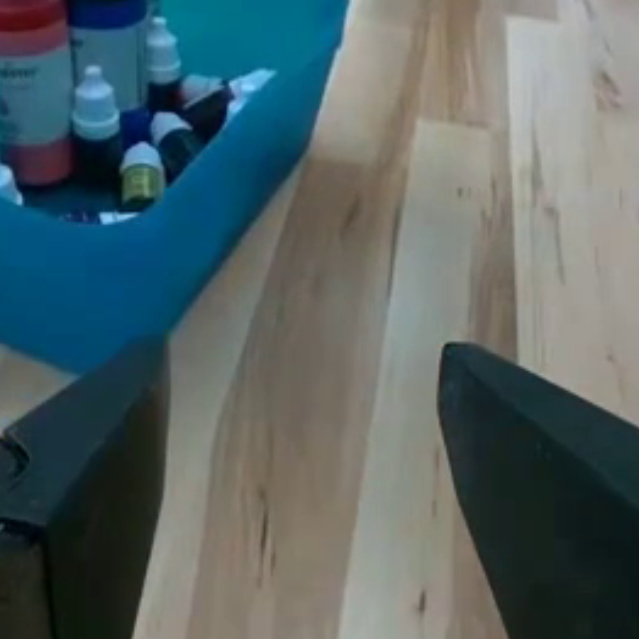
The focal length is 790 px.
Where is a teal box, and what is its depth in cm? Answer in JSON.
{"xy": [59, 286], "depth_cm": 21.7}
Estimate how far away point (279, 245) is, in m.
0.296
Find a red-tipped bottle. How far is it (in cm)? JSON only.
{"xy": [15, 6], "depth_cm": 26.3}
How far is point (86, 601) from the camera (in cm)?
6.7
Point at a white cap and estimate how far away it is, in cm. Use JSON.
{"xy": [98, 123], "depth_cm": 29.2}
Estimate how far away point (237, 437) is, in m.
0.227
